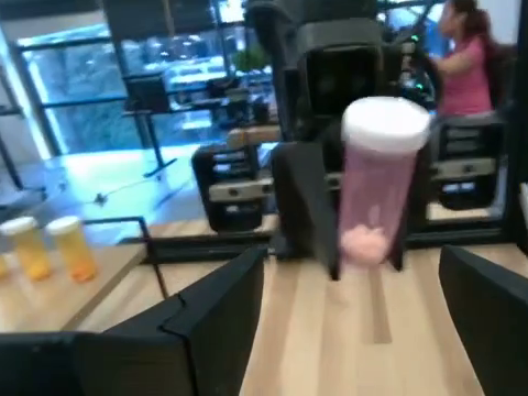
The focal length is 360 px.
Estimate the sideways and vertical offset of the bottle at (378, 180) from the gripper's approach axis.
right: 10 millimeters and up: 22 millimeters
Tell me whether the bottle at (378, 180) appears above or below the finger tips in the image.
above
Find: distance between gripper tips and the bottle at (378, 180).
29 millimeters
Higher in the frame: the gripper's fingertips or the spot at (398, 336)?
the gripper's fingertips
